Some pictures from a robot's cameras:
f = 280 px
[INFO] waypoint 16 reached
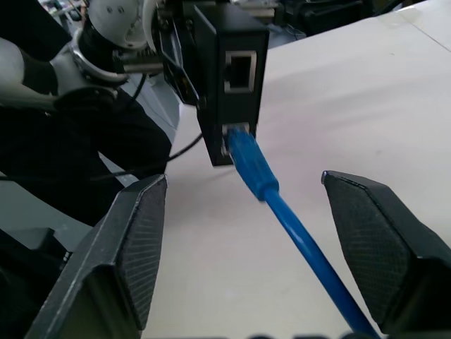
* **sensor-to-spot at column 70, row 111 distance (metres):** 0.31
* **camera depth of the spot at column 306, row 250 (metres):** 0.07
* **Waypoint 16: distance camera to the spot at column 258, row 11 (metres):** 0.16
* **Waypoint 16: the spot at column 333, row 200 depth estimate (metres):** 0.10
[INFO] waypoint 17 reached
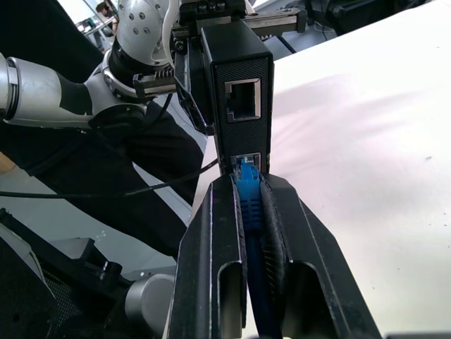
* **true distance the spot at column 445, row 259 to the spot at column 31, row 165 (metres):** 0.70
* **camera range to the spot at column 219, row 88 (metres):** 0.09
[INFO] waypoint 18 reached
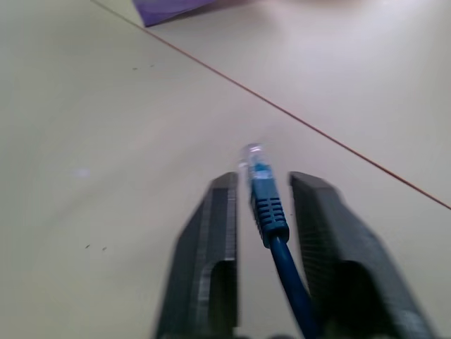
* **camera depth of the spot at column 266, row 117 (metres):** 0.20
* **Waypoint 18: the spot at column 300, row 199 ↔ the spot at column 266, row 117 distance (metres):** 0.12
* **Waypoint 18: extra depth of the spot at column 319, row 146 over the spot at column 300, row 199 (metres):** 0.10
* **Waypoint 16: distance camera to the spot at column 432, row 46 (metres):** 0.36
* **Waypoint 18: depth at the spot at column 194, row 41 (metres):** 0.25
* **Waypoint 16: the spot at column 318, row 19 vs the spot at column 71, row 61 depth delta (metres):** 0.70
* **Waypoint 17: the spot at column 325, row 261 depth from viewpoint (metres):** 0.06
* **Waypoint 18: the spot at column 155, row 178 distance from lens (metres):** 0.17
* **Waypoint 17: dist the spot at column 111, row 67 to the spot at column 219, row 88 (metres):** 0.24
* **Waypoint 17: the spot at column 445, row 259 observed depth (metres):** 0.18
